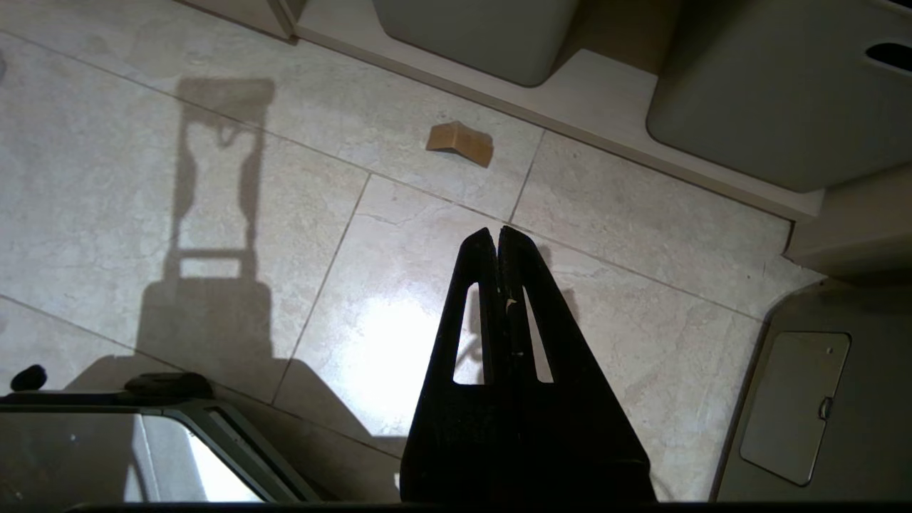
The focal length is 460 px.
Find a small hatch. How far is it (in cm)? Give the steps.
Pixel: (794, 406)
Endpoints: (771, 472), (812, 332)
Size in pixels = √((812 − 771)² + (472 − 332)²) = 146 px
True size ≈ 16.0 cm
Distance = focal length × true size ÷ size in pixels = 460 × 16.0 ÷ 146 = 50.4 cm
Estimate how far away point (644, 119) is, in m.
0.591
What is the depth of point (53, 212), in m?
0.610
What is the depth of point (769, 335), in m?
0.577
